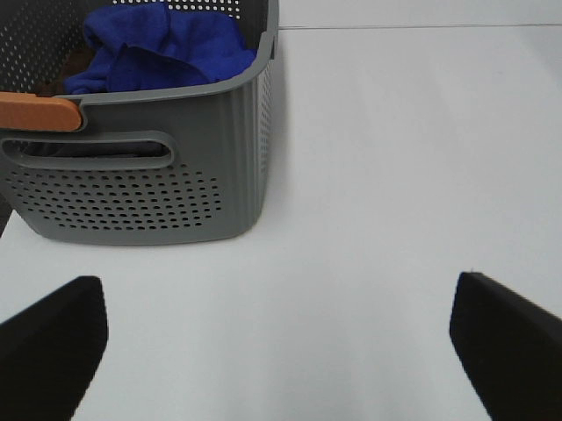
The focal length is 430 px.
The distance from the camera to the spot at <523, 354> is 0.091 meters.
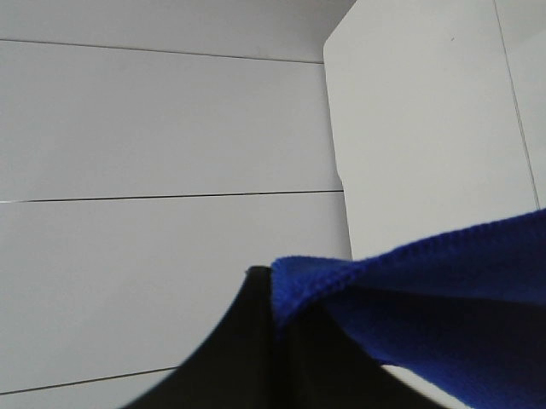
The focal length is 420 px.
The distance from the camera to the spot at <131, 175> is 1.023 meters.
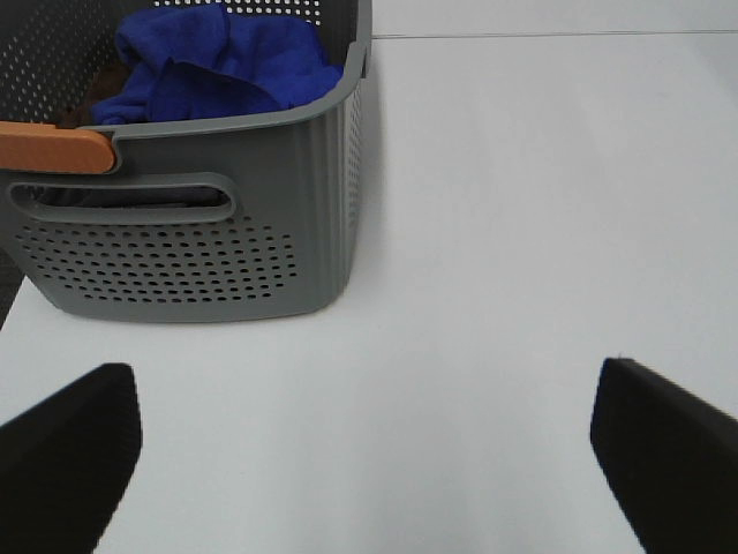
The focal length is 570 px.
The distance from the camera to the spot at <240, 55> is 0.532 meters.
